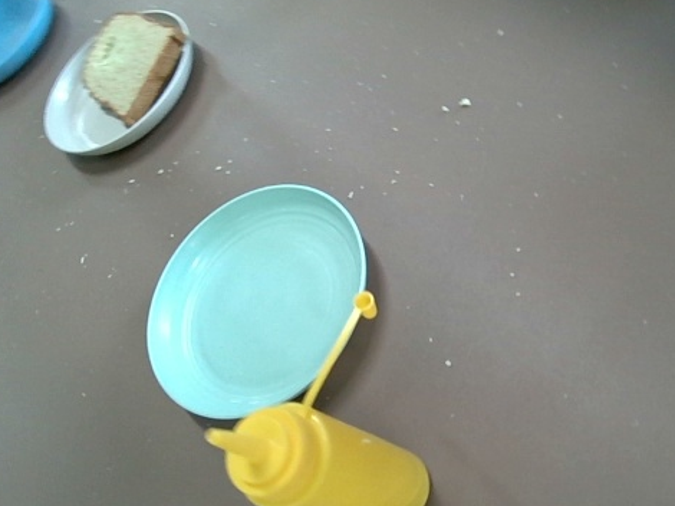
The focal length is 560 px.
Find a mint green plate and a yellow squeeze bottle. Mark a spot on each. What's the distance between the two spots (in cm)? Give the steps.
Mint green plate: pixel (252, 302), depth ≈ 45.5 cm
Yellow squeeze bottle: pixel (296, 460), depth ≈ 22.7 cm
Difference in the image plane ≈ 11.5 cm
Depth difference = 45.5 - 22.7 = 22.8 cm
Distance = √(difference in the image plane² + depth difference²) = √(11.5² + 22.8²) = 25.5 cm
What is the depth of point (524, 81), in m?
0.452
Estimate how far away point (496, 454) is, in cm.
35.0
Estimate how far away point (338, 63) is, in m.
0.538
